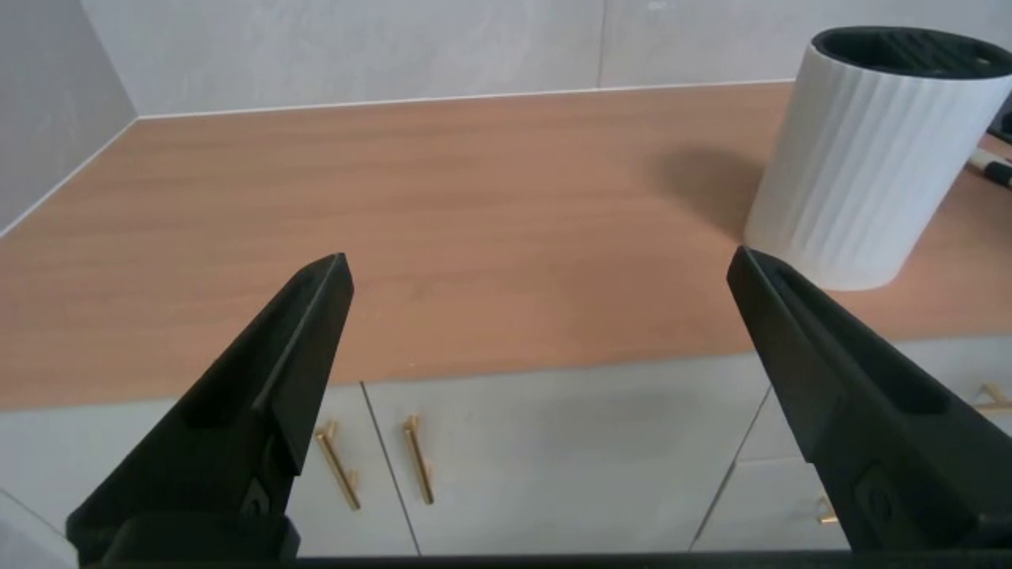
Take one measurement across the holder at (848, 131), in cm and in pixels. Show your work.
Physical size ≈ 14.2 cm
Endpoints: (790, 99), (949, 188)
Size in the image = √((949 − 790)² + (188 − 99)²) = 182 px
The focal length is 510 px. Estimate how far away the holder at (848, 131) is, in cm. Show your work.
Distance from the camera = focal length × physical size ÷ size in the image = 510 × 14.2 ÷ 182 = 39.8 cm
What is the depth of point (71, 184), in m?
0.666
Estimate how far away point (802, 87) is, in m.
0.419
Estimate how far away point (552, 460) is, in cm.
55.3
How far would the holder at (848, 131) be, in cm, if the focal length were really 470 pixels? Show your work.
Distance from the camera = focal length × physical size ÷ size in the image = 470 × 14.2 ÷ 182 = 36.7 cm
